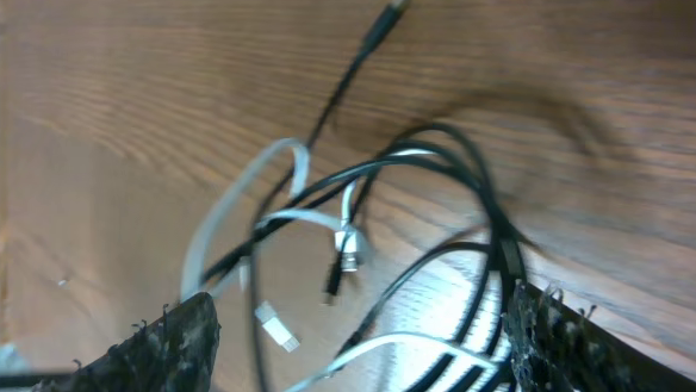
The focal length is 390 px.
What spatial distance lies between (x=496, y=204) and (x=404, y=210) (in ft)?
0.181

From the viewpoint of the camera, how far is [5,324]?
2.543 feet

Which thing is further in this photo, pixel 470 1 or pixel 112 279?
pixel 112 279

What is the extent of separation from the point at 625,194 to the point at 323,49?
19.7 cm

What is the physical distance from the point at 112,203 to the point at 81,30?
22.4 centimetres

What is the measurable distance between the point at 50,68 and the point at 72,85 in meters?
0.080

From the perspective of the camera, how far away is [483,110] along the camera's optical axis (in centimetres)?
20.5

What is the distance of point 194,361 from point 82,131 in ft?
1.757

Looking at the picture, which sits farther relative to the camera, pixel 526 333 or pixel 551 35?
pixel 551 35

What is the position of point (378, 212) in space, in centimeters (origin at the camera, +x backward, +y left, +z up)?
(-24.9, -2.0, -1.1)

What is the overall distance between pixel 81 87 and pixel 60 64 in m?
0.078

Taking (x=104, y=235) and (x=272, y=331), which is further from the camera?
(x=104, y=235)

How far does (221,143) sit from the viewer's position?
337 mm

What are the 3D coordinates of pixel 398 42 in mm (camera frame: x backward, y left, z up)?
(-231, -31, 93)

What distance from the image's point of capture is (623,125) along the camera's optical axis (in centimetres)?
17.0

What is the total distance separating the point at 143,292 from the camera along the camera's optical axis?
439 millimetres

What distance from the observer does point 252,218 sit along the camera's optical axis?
32.0cm

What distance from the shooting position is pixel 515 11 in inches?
7.54

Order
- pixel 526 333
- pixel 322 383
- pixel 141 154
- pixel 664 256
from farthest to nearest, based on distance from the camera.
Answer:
pixel 141 154 → pixel 322 383 → pixel 664 256 → pixel 526 333

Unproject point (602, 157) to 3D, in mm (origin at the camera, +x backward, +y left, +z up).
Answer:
(-176, -118, 18)

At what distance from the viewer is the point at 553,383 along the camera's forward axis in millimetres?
78

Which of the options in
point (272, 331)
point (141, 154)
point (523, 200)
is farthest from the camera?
point (141, 154)

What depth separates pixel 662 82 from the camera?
0.161 meters
